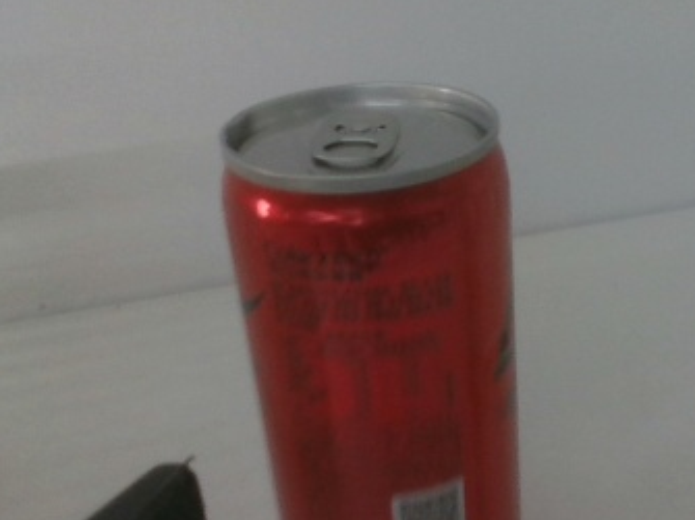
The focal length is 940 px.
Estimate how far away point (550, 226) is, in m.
0.47
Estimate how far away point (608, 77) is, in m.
0.44
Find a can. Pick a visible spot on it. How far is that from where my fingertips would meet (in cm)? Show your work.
Where the fingertips would meet: at (500, 514), depth ≈ 11.9 cm
Can: at (378, 367), depth ≈ 15.8 cm
Forward = object depth - fingertip depth = 15.8 - 11.9 = 3.9 cm
Right of the fingertips ≈ -1.9 cm
Down from the fingertips ≈ -1.5 cm
Distance = √(forward² + right² + down²) = √(3.9² + (-1.9)² + (-1.5)²) = 4.6 cm
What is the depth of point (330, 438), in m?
0.17
